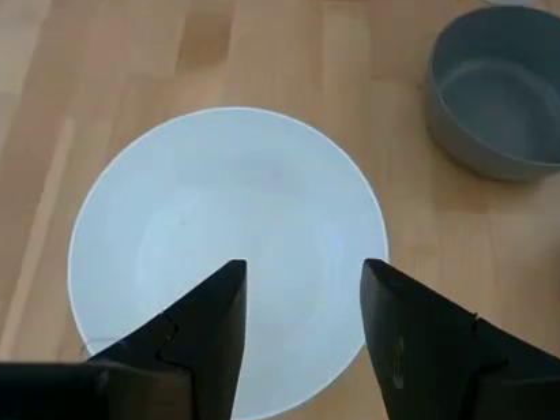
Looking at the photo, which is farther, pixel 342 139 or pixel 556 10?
pixel 556 10

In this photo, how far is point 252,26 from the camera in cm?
43.6

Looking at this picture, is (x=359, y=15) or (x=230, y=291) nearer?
(x=230, y=291)

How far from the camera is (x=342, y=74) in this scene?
41.8 cm

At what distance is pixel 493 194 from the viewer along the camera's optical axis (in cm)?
37.6

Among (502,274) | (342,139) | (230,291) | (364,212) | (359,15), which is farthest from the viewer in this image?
(359,15)

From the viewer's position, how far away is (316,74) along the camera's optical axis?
41.6cm

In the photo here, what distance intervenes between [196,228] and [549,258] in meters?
0.28

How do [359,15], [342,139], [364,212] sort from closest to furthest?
[364,212] < [342,139] < [359,15]

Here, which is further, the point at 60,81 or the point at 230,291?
the point at 60,81

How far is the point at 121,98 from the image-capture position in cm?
39.6

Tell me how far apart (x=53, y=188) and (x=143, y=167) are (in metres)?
0.16

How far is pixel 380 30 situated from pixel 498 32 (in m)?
0.11

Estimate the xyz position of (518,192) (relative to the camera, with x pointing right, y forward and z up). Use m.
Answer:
(0.201, 0.377, 0.014)

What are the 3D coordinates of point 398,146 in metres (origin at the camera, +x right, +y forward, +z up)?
(0.104, 0.390, 0.056)

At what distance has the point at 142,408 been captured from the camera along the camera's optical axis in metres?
0.04

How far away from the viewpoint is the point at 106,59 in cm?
41.3

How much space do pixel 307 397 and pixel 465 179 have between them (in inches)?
10.19

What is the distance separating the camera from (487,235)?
1.183 feet

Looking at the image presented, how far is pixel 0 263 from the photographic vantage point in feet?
1.08

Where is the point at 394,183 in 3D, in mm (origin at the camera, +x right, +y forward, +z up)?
(96, 375, 22)

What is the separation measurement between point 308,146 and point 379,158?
151 millimetres

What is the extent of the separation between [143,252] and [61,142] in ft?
0.57
